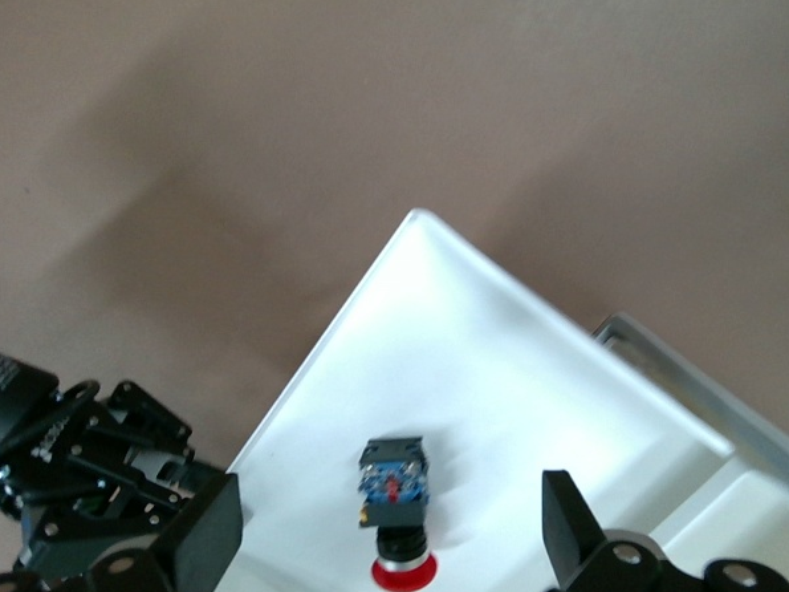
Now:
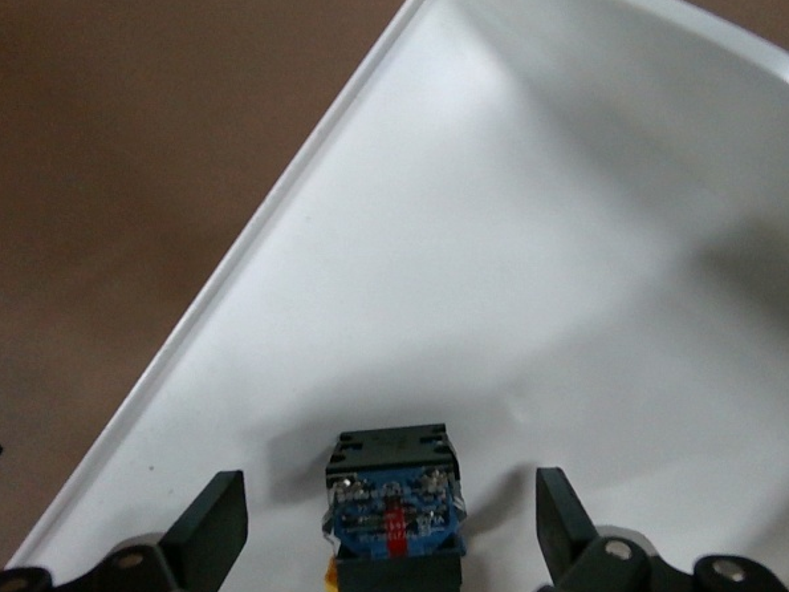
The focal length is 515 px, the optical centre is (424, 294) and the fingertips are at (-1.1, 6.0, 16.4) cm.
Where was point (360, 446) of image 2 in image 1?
[376, 449]
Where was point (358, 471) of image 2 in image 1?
[375, 462]
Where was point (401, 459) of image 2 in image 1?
[395, 457]
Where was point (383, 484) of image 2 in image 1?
[386, 469]
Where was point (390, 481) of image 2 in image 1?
[390, 467]
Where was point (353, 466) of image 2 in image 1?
[372, 459]
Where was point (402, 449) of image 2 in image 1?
[396, 452]
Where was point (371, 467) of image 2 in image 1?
[381, 460]
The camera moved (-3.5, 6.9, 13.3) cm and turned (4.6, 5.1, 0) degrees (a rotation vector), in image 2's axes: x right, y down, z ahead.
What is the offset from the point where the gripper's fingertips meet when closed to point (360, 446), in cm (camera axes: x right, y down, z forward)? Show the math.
Match in image 1: (376, 449)
Lens distortion: small
With the camera's turn undone = (376, 449) rotated by (-4.6, -5.1, 0) degrees = (327, 498)
Disparity in y = 498 - 446 = 52 px
Pixels from centre = 498 - 294 = 204 px
Depth = (focal length * move down - pixels from centre * move ahead) / disparity = (515 * 6.9 - 204 * 13.3) / 52 = (3553.5 - 2713.2) / 52 = 840.3 / 52 = 16.2 cm
Right of the camera = (x - centre x) * depth / focal length = (360 - 424) * 16.2 / 515 = -2.0 cm
Down from the camera = (y - centre y) * depth / focal length = (446 - 294) * 16.2 / 515 = 4.8 cm
From the fingertips = (right, down, depth) - fingertips = (-2.0, 4.8, 16.2) - (-1.1, 6.0, 16.4) = (-0.9, -1.2, -0.2) cm
Between the fingers? maybe
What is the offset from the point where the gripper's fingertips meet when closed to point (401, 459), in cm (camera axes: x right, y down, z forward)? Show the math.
Match in image 1: (395, 457)
Lens distortion: small
With the camera's turn undone = (395, 457) rotated by (-4.6, -5.1, 0) degrees = (347, 506)
Disparity in x = 347 - 401 = -54 px
Pixels from centre = 347 - 424 = -77 px
Depth = (focal length * move right - pixels from centre * move ahead) / disparity = (515 * (-3.5) - (-77) * 13.3) / (-54) = (-1802.5 - (-1024.1)) / (-54) = -778.4 / (-54) = 14.4 cm
Right of the camera = (x - centre x) * depth / focal length = (401 - 424) * 14.4 / 515 = -0.6 cm
Down from the camera = (y - centre y) * depth / focal length = (459 - 294) * 14.4 / 515 = 4.6 cm
From the fingertips = (right, down, depth) - fingertips = (-0.6, 4.6, 14.4) - (-1.1, 6.0, 16.4) = (0.5, -1.4, -2.0) cm
Between the fingers? maybe
